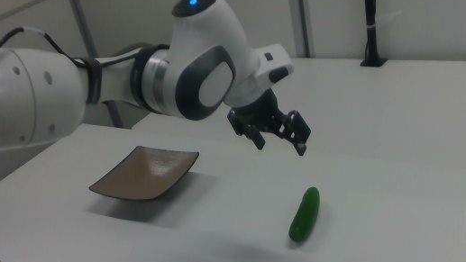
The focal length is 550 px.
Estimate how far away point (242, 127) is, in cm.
102.5
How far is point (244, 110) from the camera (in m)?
0.90
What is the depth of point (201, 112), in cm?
78.2
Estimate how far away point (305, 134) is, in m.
0.95
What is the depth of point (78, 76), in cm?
62.3
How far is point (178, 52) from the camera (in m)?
0.76
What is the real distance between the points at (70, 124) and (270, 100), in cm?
37.8
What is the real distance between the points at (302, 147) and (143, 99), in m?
0.31
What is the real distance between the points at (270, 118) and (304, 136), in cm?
6.7
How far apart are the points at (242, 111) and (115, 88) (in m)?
0.21
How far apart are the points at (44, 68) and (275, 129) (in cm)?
44.8
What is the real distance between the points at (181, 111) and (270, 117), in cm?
20.9
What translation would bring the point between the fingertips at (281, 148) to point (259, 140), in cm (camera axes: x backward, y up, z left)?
-1.1, 1.6, 4.2
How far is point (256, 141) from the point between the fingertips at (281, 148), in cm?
4.9
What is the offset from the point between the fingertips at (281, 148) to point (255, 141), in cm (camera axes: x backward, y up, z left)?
-0.2, 1.2, 4.9
